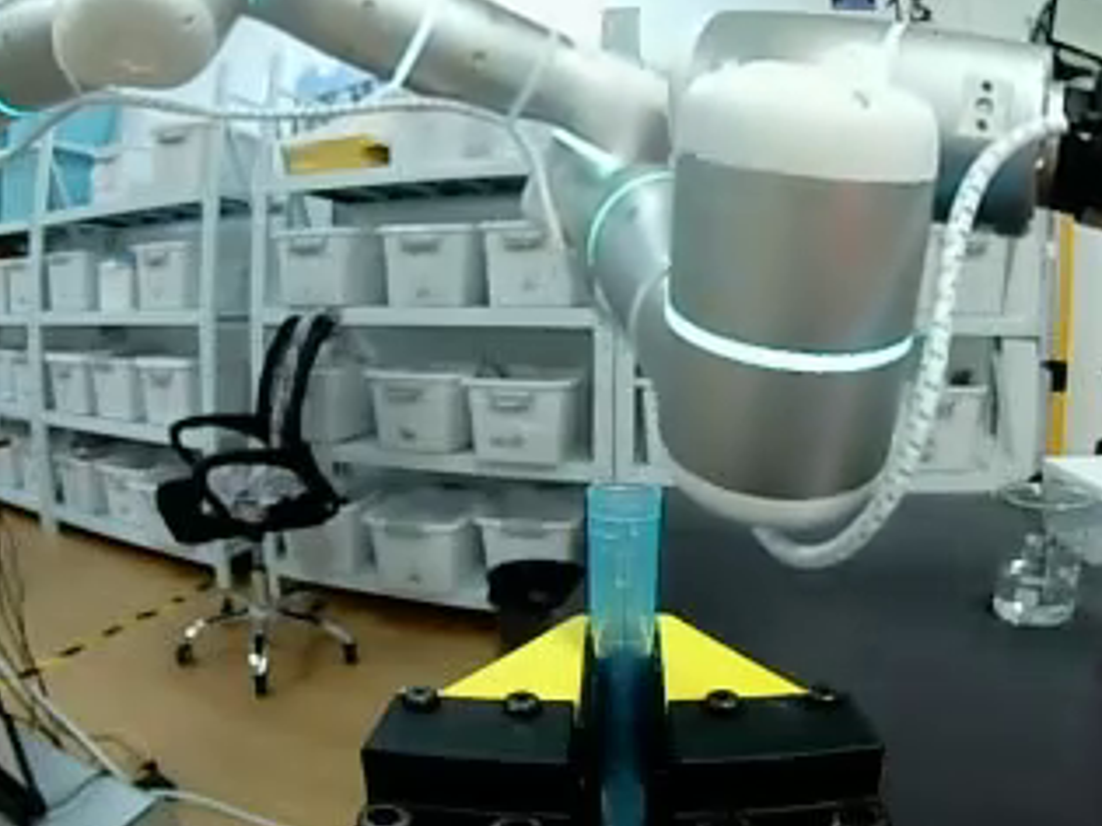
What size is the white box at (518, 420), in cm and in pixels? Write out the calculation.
Real size ≈ 30.0 cm
Opposite edges: (469, 423), (577, 417)
Size in the image = sqrt((577 - 469)^2 + (423 - 417)^2) = 108 px
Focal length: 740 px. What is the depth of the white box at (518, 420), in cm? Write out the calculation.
Depth = focal length * real size / size in the image = 740 * 30.0 / 108 = 205.6 cm
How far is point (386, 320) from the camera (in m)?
2.065
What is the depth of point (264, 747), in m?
1.332
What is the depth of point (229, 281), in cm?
232.9
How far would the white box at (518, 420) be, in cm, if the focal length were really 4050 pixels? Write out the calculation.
Depth = focal length * real size / size in the image = 4050 * 30.0 / 108 = 1125.0 cm
